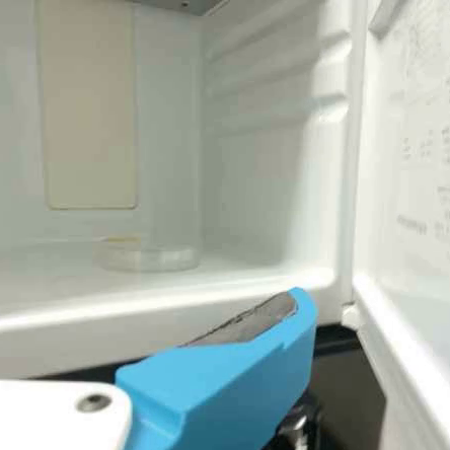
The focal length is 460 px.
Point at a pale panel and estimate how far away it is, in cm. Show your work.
Location: (88, 110)
Edge pixels: (40, 106), (135, 102)
Apparent size = sqrt((135 - 40)^2 + (106 - 102)^2) = 95 px
True size ≈ 9.6 cm
Depth = focal length * true size / apparent size = 460 * 9.6 / 95 = 46.5 cm
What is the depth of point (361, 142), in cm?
33.1
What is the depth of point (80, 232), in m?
0.505
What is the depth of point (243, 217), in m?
0.468
